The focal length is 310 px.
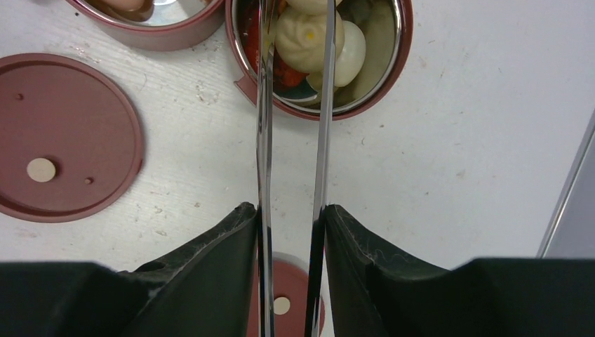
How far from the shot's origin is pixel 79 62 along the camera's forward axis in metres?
0.258

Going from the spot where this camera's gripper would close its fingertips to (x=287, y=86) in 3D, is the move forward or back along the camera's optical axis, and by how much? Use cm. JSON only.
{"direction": "forward", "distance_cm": 14.2}

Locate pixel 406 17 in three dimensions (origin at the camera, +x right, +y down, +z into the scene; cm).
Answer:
(8.8, -11.9, 23.8)

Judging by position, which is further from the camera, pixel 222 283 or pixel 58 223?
pixel 58 223

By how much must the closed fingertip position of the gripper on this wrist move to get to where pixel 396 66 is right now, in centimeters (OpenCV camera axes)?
(8.5, -10.1, 9.8)

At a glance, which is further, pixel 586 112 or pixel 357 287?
pixel 586 112

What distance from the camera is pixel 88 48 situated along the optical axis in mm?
267

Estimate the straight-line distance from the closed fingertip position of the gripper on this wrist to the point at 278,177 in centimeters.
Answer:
18.0

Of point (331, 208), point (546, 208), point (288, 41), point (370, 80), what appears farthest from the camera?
point (546, 208)

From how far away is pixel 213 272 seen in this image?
67 millimetres

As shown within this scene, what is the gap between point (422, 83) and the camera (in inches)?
13.99

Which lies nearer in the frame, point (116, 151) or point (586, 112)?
point (116, 151)

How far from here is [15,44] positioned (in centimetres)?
25.4

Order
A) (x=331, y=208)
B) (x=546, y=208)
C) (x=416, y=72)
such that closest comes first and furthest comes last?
(x=331, y=208) → (x=416, y=72) → (x=546, y=208)

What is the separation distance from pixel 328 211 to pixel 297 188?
0.211 meters

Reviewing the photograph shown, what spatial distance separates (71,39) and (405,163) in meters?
0.360

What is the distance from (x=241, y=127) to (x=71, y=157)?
156 millimetres

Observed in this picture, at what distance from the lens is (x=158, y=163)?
296 millimetres

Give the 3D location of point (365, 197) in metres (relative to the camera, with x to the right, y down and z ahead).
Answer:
(0.083, 0.035, 0.359)

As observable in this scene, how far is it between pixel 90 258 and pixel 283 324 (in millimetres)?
215

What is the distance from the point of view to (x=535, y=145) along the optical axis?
41.3 centimetres

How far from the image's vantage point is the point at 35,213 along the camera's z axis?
26.7 cm

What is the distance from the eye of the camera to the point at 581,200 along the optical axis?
465 mm

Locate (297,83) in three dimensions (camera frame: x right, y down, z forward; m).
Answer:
(0.002, -0.080, 0.292)

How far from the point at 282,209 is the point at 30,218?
0.229m

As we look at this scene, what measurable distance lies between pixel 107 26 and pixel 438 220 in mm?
401

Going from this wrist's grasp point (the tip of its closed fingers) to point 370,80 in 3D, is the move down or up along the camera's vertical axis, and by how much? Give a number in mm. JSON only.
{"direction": "up", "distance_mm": 95}
